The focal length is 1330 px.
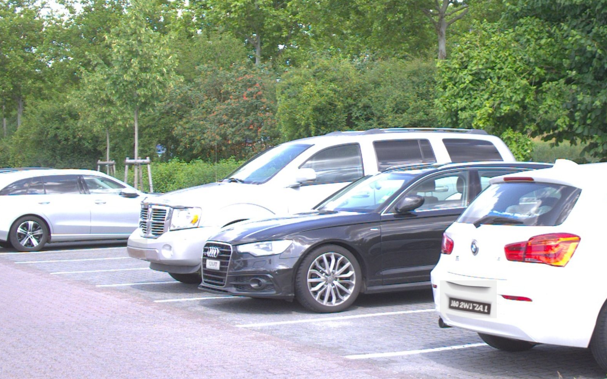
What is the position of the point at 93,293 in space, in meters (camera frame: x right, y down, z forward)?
(-2.53, 1.25, 16.01)

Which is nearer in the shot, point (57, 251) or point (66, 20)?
point (57, 251)

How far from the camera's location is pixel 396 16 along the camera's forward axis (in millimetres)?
43609

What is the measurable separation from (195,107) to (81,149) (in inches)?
514

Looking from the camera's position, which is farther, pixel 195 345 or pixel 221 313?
pixel 221 313

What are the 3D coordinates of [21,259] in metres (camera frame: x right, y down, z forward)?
(-4.67, 1.15, 22.03)

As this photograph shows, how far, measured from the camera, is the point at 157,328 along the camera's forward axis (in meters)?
12.5

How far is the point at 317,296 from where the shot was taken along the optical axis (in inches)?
508

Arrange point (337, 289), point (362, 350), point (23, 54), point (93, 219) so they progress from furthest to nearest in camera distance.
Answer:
point (23, 54), point (93, 219), point (337, 289), point (362, 350)

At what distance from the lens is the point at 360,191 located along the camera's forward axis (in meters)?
14.9

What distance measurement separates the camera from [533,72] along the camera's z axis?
22.3 metres

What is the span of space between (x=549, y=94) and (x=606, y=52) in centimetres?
238

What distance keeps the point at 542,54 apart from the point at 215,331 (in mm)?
11647

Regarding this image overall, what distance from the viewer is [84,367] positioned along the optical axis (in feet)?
32.7

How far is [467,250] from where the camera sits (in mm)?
9384

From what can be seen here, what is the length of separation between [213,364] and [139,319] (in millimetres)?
3167

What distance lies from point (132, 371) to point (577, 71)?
14373mm

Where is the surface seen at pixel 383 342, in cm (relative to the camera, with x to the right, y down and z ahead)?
(68, 129, 1128)

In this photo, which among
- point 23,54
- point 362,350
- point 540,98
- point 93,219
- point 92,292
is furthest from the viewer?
point 23,54

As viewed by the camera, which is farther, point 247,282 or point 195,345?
point 247,282

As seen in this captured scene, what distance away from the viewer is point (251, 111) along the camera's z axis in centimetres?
3811

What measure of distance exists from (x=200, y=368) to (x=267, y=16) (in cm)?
4845

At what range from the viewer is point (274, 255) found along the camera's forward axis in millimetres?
12972
